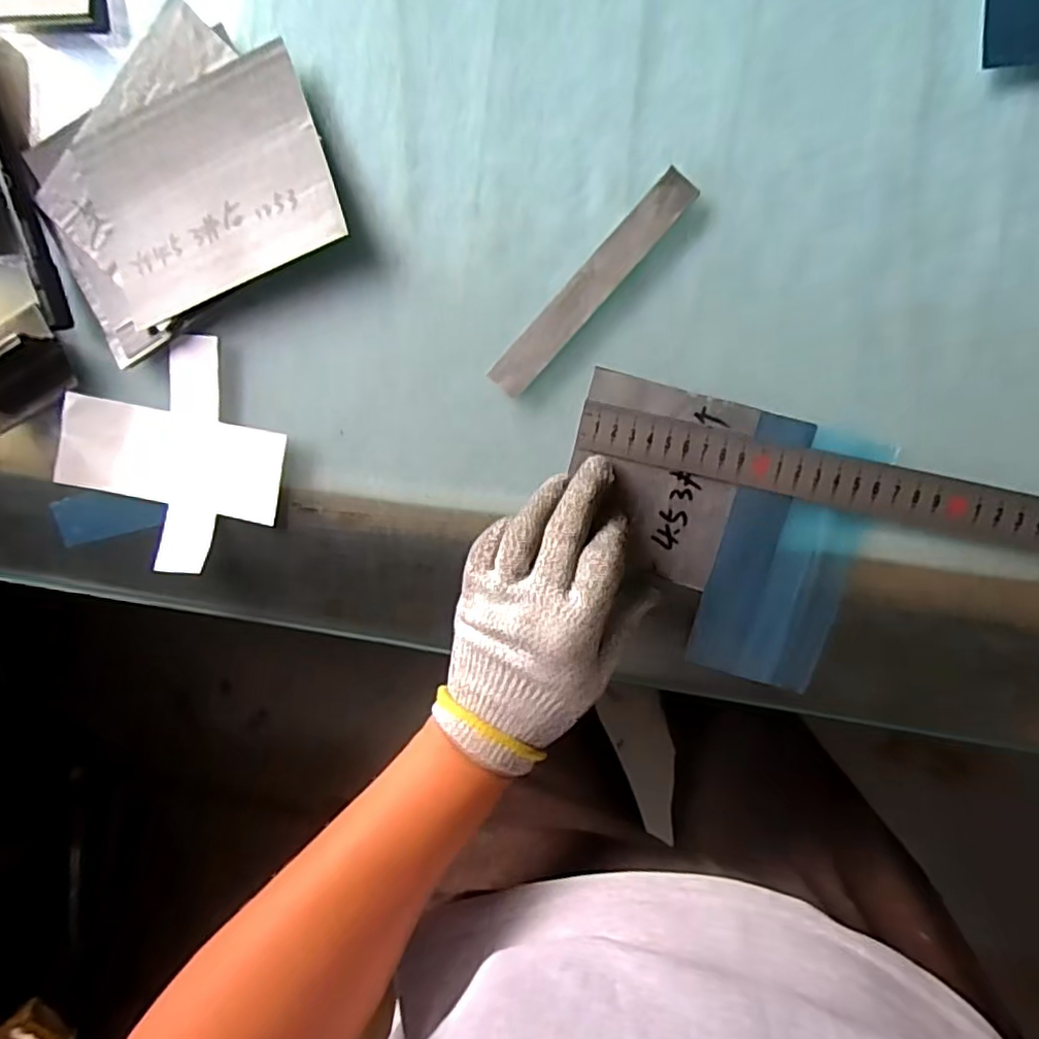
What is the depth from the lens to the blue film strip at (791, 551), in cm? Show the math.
Edge pixels: (830, 429), (749, 680)
Real span across the line of sight ~ 14.5 cm
Span in pixels = sqrt((830 - 749)**2 + (680 - 429)**2) = 264 px
Focal length ~ 640 px
Distance from the camera = focal length * real span / span in pixels = 640 * 14.5 / 264 = 35.2 cm
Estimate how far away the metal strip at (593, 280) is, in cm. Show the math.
Edge pixels: (687, 178), (499, 388)
Real span across the line of sight ~ 15.4 cm
Span in pixels = sqrt((687 - 499)**2 + (388 - 178)**2) = 282 px
Distance from the camera = focal length * real span / span in pixels = 640 * 15.4 / 282 = 35.0 cm
